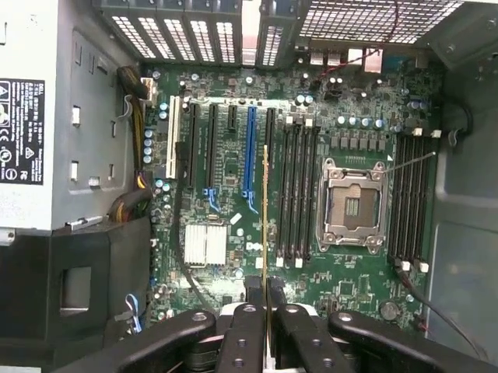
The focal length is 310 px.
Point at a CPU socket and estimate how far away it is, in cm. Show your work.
Location: (352, 194)
Edge pixels: (349, 245), (354, 170)
Apparent span = √((354 − 349)² + (245 − 170)²) = 75 px
Actual span ≈ 8.3 cm
Distance = focal length × actual span ÷ apparent span = 310 × 8.3 ÷ 75 = 34.3 cm
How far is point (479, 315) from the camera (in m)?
0.268
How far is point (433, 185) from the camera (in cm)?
33.9
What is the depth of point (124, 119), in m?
0.296
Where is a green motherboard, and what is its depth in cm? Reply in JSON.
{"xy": [338, 124], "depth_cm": 33.3}
